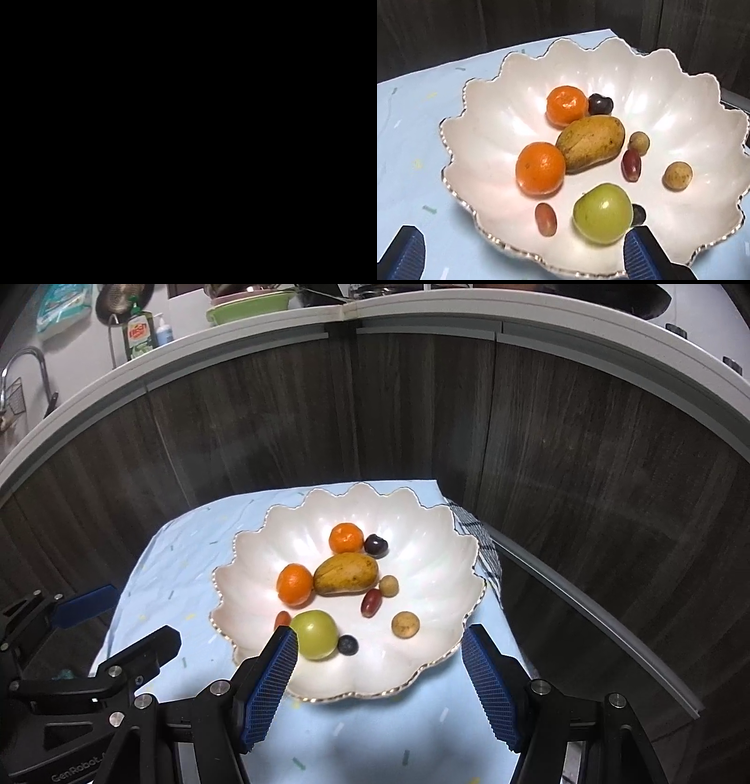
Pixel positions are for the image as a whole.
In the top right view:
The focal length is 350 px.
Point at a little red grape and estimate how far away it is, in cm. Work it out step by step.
Pixel: (546, 218)
Opposite edges: (543, 203), (548, 237)
Span in the image = sqrt((548 - 543)^2 + (237 - 203)^2) = 34 px
Real span ≈ 3.0 cm
Depth = focal length * real span / span in the image = 350 * 3.0 / 34 = 30.9 cm
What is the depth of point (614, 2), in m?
0.516
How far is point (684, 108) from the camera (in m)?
0.348
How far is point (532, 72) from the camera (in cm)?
38.5
